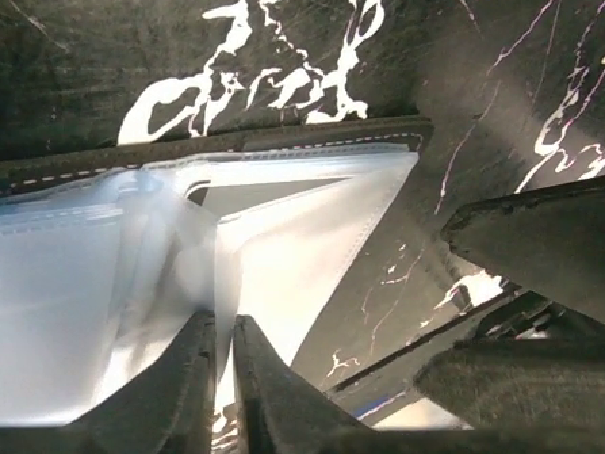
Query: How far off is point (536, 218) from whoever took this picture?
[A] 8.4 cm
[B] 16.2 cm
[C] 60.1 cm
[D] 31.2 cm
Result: B
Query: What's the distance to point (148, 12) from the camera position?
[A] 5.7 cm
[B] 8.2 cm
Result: B
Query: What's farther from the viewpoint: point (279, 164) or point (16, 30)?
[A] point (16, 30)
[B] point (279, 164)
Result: B
